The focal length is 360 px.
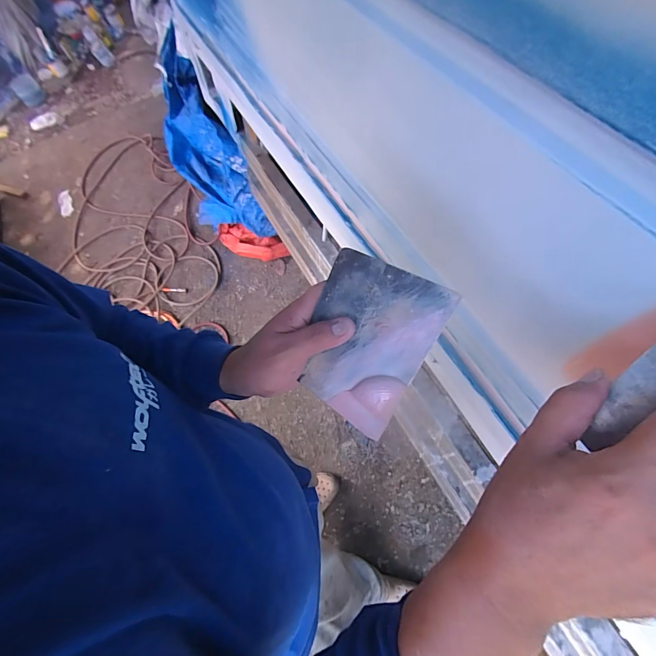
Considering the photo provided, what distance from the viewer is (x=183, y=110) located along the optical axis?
1514 millimetres

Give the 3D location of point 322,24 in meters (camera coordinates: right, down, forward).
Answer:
(-0.008, -0.363, 0.431)

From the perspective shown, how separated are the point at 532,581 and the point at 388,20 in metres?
0.44

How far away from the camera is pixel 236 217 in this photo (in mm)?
1753

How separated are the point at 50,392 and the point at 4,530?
80 mm

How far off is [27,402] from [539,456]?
0.29 m

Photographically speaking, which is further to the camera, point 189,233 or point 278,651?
point 189,233

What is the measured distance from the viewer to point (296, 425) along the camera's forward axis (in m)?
1.47

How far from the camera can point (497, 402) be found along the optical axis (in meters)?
0.43

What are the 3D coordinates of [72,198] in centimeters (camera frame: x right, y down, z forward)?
(-160.4, -81.0, 224.4)

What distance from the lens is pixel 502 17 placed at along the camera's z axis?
0.746ft

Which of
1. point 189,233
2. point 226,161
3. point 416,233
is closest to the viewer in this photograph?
point 416,233

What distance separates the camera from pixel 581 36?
19.5 cm

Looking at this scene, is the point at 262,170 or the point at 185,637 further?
the point at 262,170

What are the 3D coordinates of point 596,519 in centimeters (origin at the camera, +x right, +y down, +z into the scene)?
(12.6, 9.0, 17.4)

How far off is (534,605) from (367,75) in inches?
18.67

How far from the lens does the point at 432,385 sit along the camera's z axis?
28.72 inches

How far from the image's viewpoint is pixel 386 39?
0.34 metres

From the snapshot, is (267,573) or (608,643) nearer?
(267,573)

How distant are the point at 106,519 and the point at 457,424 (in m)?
0.60

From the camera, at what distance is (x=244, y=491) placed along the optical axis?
33.9 centimetres

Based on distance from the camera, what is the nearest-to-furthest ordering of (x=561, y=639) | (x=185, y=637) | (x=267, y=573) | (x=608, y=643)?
(x=185, y=637) < (x=267, y=573) < (x=608, y=643) < (x=561, y=639)

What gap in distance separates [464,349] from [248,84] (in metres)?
0.71
